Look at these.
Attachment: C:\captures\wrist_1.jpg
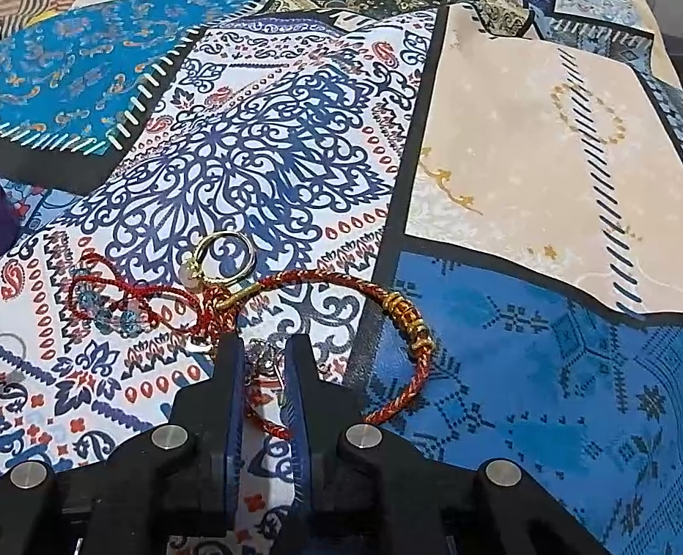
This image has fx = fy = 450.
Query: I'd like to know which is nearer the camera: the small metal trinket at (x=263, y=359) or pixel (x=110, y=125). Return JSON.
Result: {"result": "small metal trinket at (x=263, y=359)"}
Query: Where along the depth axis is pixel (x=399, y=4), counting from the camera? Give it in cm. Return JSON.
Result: {"result_cm": 34.8}
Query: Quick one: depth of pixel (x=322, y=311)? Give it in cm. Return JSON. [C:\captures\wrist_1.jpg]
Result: {"result_cm": 13.9}
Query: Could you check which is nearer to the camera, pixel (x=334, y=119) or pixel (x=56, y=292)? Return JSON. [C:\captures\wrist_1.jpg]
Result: {"result": "pixel (x=56, y=292)"}
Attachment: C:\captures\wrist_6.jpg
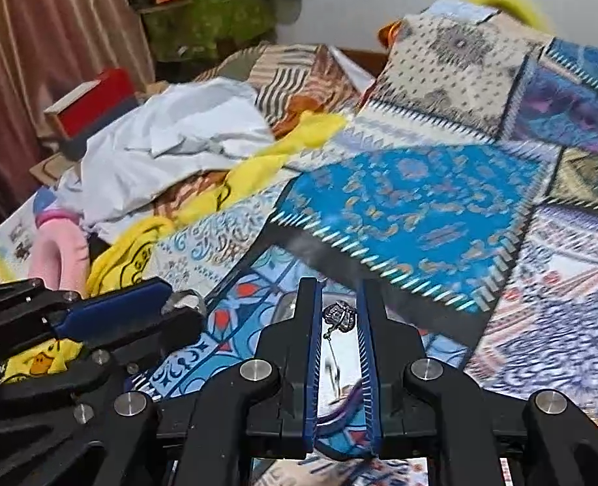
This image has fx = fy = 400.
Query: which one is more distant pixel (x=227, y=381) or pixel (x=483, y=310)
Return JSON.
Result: {"result": "pixel (x=483, y=310)"}
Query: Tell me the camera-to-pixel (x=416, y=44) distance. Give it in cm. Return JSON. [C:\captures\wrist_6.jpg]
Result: {"result_cm": 59.4}
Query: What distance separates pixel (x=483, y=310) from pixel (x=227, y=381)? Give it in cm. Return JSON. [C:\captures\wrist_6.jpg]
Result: {"result_cm": 26.3}
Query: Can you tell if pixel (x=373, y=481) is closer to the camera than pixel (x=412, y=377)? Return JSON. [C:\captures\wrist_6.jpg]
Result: {"result": false}
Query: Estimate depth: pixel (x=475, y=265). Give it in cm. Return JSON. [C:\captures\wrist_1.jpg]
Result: {"result_cm": 15.1}
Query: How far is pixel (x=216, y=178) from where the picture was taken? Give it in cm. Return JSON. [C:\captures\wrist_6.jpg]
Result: {"result_cm": 70.8}
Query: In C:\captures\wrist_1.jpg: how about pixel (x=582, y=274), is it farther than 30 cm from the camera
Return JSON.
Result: {"result": false}
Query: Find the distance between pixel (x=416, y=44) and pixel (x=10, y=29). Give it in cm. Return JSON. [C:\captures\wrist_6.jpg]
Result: {"result_cm": 158.6}
